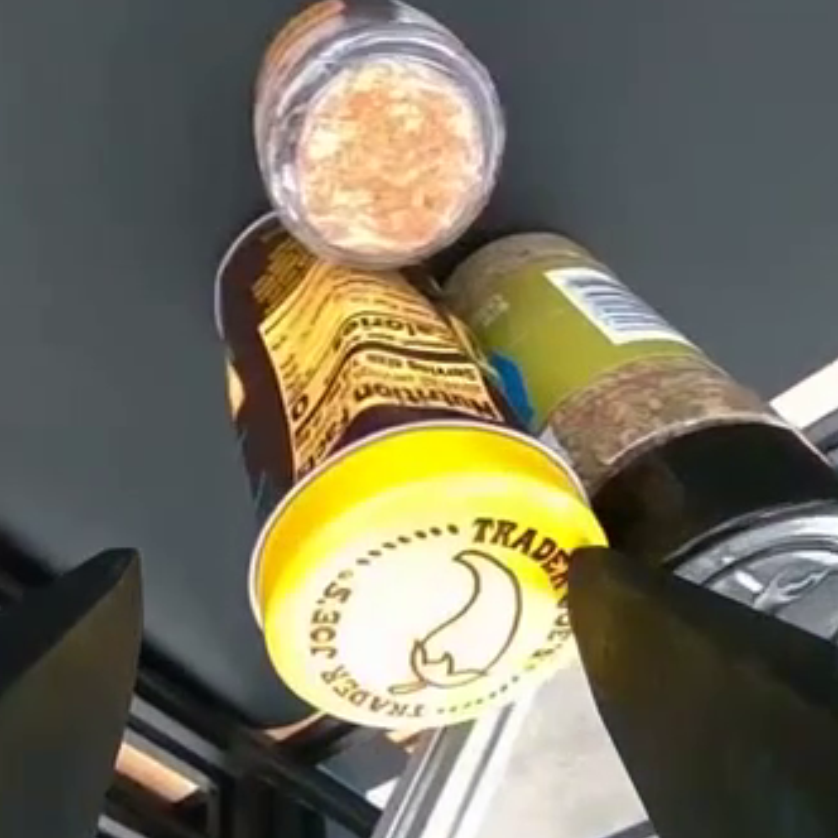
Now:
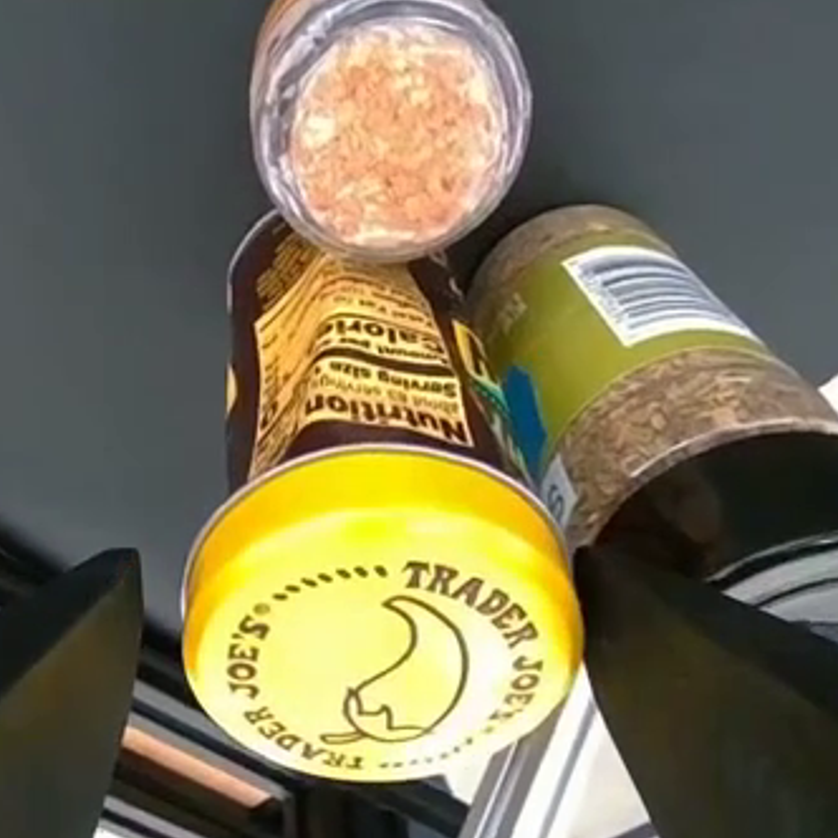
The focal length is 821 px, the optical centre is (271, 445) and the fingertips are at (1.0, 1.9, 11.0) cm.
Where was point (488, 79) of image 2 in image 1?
[471, 116]
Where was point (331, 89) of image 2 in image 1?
[338, 109]
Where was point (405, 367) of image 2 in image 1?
[428, 356]
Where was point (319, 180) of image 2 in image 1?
[319, 188]
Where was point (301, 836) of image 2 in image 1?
[224, 832]
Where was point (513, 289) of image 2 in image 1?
[494, 291]
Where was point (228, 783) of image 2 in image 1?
[156, 775]
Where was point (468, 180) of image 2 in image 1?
[447, 201]
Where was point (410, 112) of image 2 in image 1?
[403, 137]
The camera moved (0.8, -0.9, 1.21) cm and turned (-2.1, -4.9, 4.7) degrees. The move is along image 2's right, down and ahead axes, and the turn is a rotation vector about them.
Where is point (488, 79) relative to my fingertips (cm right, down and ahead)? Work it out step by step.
In image 1: (471, 116)
Lens distortion: small
Without the rotation = (471, 116) rotated by (2.1, 4.9, -4.7) degrees = (521, 53)
Parallax in x = 521 - 488 = 33 px
Pixels from centre = 521 - 271 = 250 px
Depth = (focal length * move right - pixels from centre * move ahead) / parallax = (821 * 0.8 - 250 * 1.21) / 33 = (656.8 - 302.5) / 33 = 354.3 / 33 = 10.7 cm
Right of the camera = (x - centre x) * depth / focal length = (488 - 271) * 10.7 / 821 = 2.8 cm
Down from the camera = (y - centre y) * depth / focal length = (79 - 445) * 10.7 / 821 = -4.8 cm
Offset = (right, down, depth) - fingertips = (2.8, -4.8, 10.7) - (1.0, 1.9, 11.0) = (1.8, -6.7, -0.3) cm
Between the fingers? no
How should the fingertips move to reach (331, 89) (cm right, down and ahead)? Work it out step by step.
In image 1: (338, 109)
Lens distortion: small
Without the rotation = (338, 109) rotated by (2.1, 4.9, -4.7) degrees = (381, 63)
Parallax in x = 381 - 331 = 50 px
Pixels from centre = 381 - 271 = 110 px
Depth = (focal length * move right - pixels from centre * move ahead) / parallax = (821 * 0.8 - 110 * 1.21) / 50 = (656.8 - 133.1) / 50 = 523.7 / 50 = 10.5 cm
Right of the camera = (x - centre x) * depth / focal length = (331 - 271) * 10.5 / 821 = 0.8 cm
Down from the camera = (y - centre y) * depth / focal length = (89 - 445) * 10.5 / 821 = -4.6 cm
Offset = (right, down, depth) - fingertips = (0.8, -4.6, 10.5) - (1.0, 1.9, 11.0) = (-0.2, -6.5, -0.5) cm
Between the fingers? no
